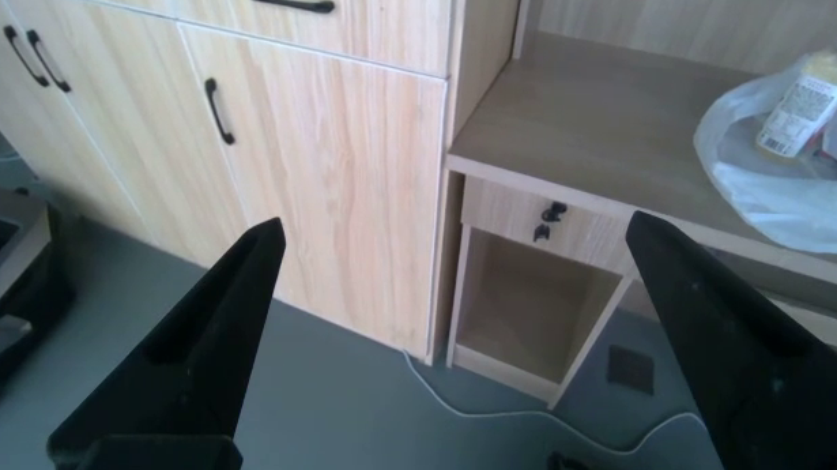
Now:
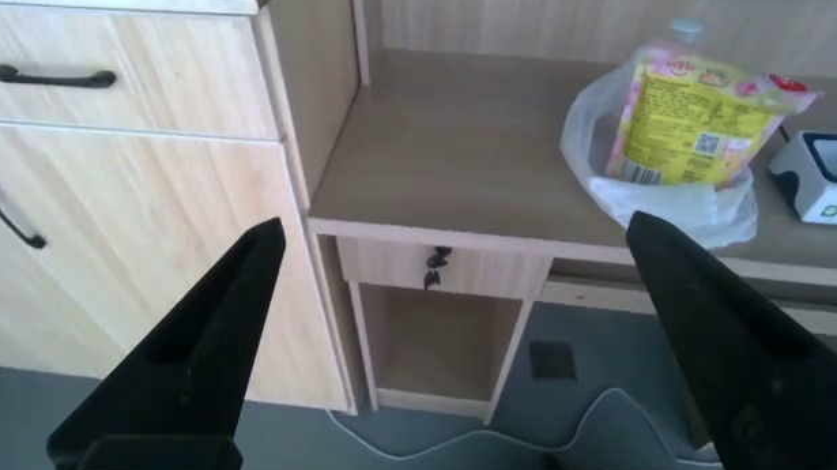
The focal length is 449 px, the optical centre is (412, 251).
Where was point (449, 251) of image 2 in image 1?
[565, 209]
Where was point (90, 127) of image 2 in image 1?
[301, 46]
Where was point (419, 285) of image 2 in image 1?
[528, 238]
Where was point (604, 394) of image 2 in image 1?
[678, 416]
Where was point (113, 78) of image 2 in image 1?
[332, 6]
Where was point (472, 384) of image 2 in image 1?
[545, 364]
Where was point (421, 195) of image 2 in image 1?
[549, 155]
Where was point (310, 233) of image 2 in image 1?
[445, 169]
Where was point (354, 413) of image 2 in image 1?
[429, 363]
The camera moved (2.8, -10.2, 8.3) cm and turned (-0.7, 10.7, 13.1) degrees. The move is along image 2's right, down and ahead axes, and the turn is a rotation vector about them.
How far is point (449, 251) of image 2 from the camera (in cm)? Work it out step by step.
Match in image 1: (565, 209)
Lens distortion: small
Corrected for the turn = (565, 209) rotated by (0.7, -10.7, -13.1) degrees = (464, 182)
Disparity in y = 182 - 251 = -69 px
Pixels from centre = 182 - 251 = -69 px
Depth = (focal length * move down - pixels from centre * move ahead) / disparity = (449 * (-10.2) - (-69) * 8.3) / (-69) = (-4579.8 - (-572.7)) / (-69) = -4007.1 / (-69) = 58.1 cm
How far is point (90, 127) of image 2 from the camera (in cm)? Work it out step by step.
Match in image 1: (301, 46)
Lens distortion: small
Corrected for the turn = (301, 46) rotated by (0.7, -10.7, -13.1) degrees = (157, 66)
Disparity in x = 157 - 90 = 67 px
Pixels from centre = 157 - 412 = -255 px
Depth = (focal length * move right - pixels from centre * move ahead) / disparity = (449 * 2.8 - (-255) * 8.3) / 67 = (1257.2 - (-2116.5)) / 67 = 3373.7 / 67 = 50.4 cm
